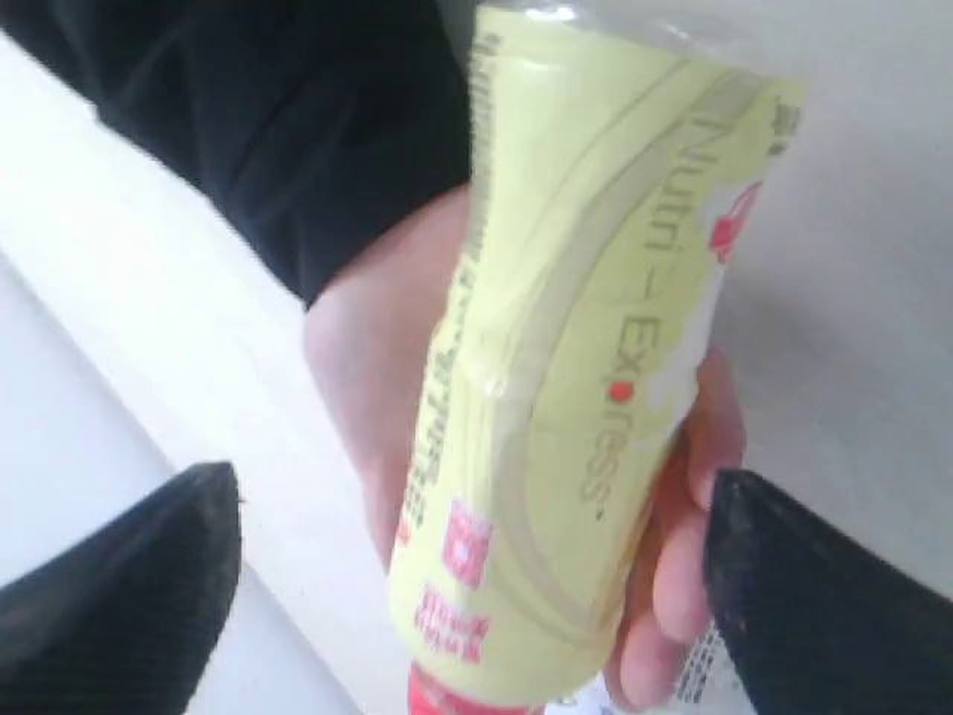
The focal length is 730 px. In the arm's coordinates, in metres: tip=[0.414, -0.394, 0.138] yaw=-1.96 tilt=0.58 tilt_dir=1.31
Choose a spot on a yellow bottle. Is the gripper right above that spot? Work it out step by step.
Yellow bottle: at (579, 388)
Going straight down, the gripper lands at: (565, 435)
Offset right in the picture ~ 0.002 m
Offset up in the picture ~ 0.011 m
Picture right, in the arm's axes = (cos(yaw), sin(yaw)) = (cos(-1.96), sin(-1.96)) = (-0.379, -0.925)
Picture up, in the arm's axes = (-sin(yaw), cos(yaw)) = (0.925, -0.379)
Move = offset right * picture right + offset up * picture up = 0.002 * (-0.379, -0.925) + 0.011 * (0.925, -0.379) = (0.009, -0.006) m
New position = tip + move = (0.414, -0.394) + (0.009, -0.006) = (0.423, -0.400) m
Length of the move = sqrt(0.009**2 + (-0.006)**2) = 0.011 m
Lined up (within 0.02 m)? 0.011 < 0.02, so yes
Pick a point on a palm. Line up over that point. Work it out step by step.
Palm: at (373, 374)
Going straight down, the gripper lands at: (565, 435)
Offset right in the picture ~ -0.071 m
Offset up in the picture ~ -0.019 m, after correcting for the viewing angle (in raw pixels, the point is above the landing spot)
Picture right, in the arm's axes = (cos(yaw), sin(yaw)) = (cos(-1.96), sin(-1.96)) = (-0.379, -0.925)
Picture up, in the arm's axes = (-sin(yaw), cos(yaw)) = (0.925, -0.379)
Move = offset right * picture right + offset up * picture up = -0.071 * (-0.379, -0.925) + (-0.019) * (0.925, -0.379) = (0.009, 0.073) m
New position = tip + move = (0.414, -0.394) + (0.009, 0.073) = (0.423, -0.321) m
Length of the move = sqrt(0.009**2 + 0.073**2) = 0.074 m
Lined up before the move (within 0.02 m)? 0.074 >= 0.02, so no
